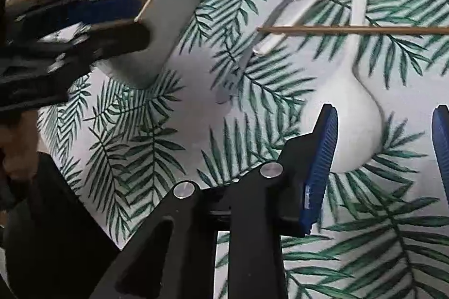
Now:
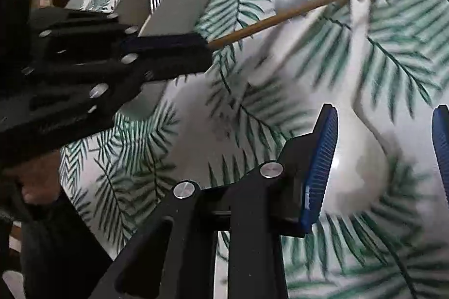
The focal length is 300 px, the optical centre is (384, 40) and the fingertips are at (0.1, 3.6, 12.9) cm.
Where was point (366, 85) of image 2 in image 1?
[363, 56]
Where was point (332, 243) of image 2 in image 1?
[328, 200]
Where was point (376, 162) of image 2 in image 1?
[373, 120]
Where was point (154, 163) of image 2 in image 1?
[153, 128]
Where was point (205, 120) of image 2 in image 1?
[208, 87]
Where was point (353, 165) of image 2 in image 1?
[350, 129]
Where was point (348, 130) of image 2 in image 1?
[346, 95]
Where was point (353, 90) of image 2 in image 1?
[352, 60]
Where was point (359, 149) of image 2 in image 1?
[356, 113]
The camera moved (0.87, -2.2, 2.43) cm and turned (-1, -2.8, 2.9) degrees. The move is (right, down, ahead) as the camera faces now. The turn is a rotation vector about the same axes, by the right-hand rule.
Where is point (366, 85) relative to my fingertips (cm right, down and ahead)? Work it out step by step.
Match in image 1: (363, 56)
Lens distortion: small
Corrected for the turn = (363, 56) rotated by (1, 2.8, -2.9) degrees = (378, 51)
Parallax in y = 51 - 85 = -34 px
Pixels from centre = 51 - 40 = 11 px
Depth = (focal length * move down - pixels from centre * move ahead) / parallax = (300 * (-2.2) - 11 * 2.43) / (-34) = (-660 - 26.73) / (-34) = -686.73 / (-34) = 20.2 cm
Right of the camera = (x - centre x) * depth / focal length = (366 - 384) * 20.2 / 300 = -1.2 cm
Down from the camera = (y - centre y) * depth / focal length = (85 - 40) * 20.2 / 300 = 3.0 cm
Offset = (right, down, depth) - fingertips = (-1.2, 3.0, 20.2) - (0.1, 3.6, 12.9) = (-1.3, -0.6, 7.3) cm
If I closed now, would that point be between the fingertips? no
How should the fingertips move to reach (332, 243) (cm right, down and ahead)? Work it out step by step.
Match in image 1: (328, 200)
Lens distortion: too large to triangulate
Depth by eye ~ 14.5 cm
Right of the camera ~ -3.1 cm
Down from the camera ~ 12.0 cm
Offset = (right, down, depth) - fingertips = (-3.1, 12.0, 14.5) - (0.1, 3.6, 12.9) = (-3.2, 8.4, 1.6) cm
If I closed now, would that point be between the fingertips? no
